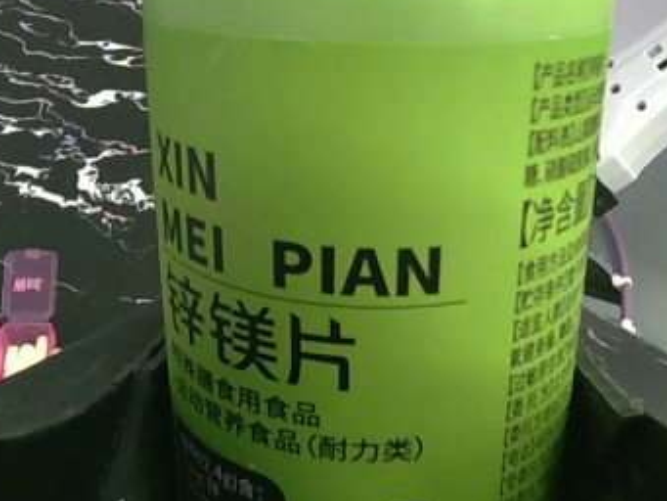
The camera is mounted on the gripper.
farther from viewpoint the surface at (622,132) vs the surface at (564,91): surface at (622,132)
true distance the surface at (493,345) to the surface at (2,18) (m): 0.642
camera distance difference the surface at (2,18) vs the surface at (415,484) (m): 0.538
the surface at (654,376) distance from lens (m): 0.087
camera depth of the surface at (266,280) (m): 0.072
the surface at (493,345) depth estimate (m): 0.075
direct distance the surface at (564,91)–the surface at (266,280) (m): 0.033
